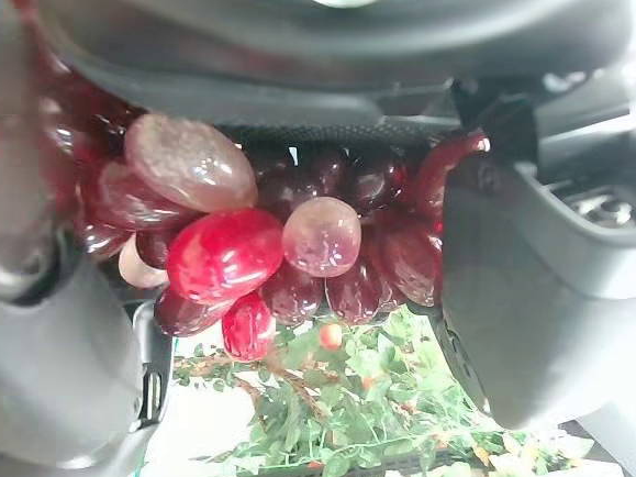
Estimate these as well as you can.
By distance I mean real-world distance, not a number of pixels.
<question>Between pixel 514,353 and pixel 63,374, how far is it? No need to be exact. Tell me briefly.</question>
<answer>Just about 9 cm.</answer>
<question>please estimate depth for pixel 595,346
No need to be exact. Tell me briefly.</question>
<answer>About 5 cm from the camera.</answer>
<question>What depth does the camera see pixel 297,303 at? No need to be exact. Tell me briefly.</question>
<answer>9 cm or so.</answer>
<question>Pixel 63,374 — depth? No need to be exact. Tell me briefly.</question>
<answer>Approximately 7 cm.</answer>
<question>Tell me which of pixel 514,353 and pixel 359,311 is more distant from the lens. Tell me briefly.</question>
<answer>Pixel 359,311 is further.</answer>
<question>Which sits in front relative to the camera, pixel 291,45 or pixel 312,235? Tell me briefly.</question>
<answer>Pixel 291,45, by the look of it.</answer>
